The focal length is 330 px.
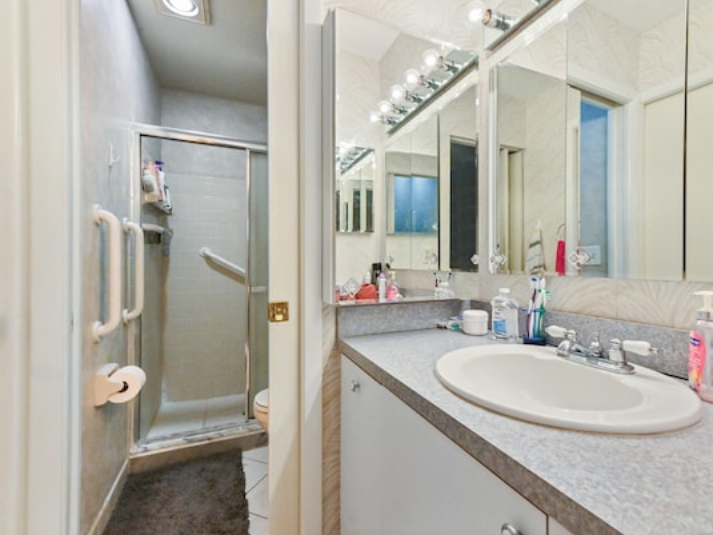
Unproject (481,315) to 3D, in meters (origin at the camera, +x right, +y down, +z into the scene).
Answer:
(0.43, 0.16, 1.12)

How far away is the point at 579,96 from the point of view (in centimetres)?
94

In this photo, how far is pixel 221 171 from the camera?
264 centimetres

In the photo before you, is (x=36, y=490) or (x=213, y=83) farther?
(x=213, y=83)

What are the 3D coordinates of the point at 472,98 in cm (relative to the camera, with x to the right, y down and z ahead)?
(47, -69, 131)

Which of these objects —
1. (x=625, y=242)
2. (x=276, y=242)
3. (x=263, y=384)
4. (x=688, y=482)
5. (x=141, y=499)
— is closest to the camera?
(x=688, y=482)

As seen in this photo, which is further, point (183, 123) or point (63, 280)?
point (183, 123)

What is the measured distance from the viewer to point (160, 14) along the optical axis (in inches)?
70.9

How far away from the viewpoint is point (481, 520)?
0.48 m

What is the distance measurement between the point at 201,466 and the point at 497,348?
1721 millimetres

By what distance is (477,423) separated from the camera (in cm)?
52

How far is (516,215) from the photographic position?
1.18 m

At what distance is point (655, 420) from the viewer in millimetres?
477

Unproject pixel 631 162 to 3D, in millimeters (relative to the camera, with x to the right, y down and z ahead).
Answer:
(714, -273, 815)

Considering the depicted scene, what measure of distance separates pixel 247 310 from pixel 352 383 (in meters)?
1.59

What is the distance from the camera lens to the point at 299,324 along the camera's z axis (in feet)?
3.84

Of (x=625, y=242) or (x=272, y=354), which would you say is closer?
(x=625, y=242)

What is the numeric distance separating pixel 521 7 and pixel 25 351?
179 cm

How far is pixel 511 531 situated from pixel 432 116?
1321 mm

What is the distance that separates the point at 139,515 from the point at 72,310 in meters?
1.09

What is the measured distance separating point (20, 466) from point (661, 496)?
1273 millimetres

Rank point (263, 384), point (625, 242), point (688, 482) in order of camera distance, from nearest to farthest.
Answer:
point (688, 482), point (625, 242), point (263, 384)

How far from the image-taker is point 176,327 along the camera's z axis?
2.52 metres
